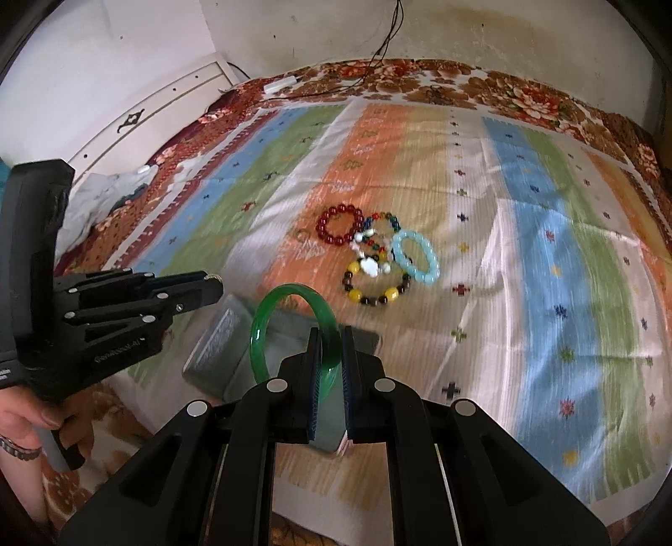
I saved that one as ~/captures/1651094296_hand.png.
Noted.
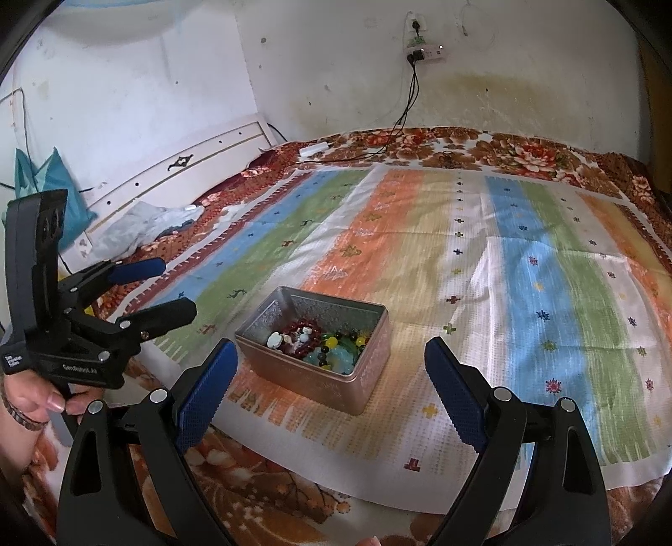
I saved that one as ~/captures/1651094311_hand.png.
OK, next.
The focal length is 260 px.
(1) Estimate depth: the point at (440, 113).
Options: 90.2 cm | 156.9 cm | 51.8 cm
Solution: 90.2 cm
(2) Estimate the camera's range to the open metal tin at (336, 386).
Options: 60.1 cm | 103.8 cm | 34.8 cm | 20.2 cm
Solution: 20.2 cm
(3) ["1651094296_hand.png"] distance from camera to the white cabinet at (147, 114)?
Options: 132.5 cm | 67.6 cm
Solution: 67.6 cm
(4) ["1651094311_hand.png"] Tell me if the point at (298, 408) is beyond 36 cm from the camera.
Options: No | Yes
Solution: No
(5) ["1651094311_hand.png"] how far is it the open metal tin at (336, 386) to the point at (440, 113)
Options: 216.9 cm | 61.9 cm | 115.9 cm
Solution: 115.9 cm
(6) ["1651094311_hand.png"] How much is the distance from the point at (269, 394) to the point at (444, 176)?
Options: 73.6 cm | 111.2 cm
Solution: 73.6 cm
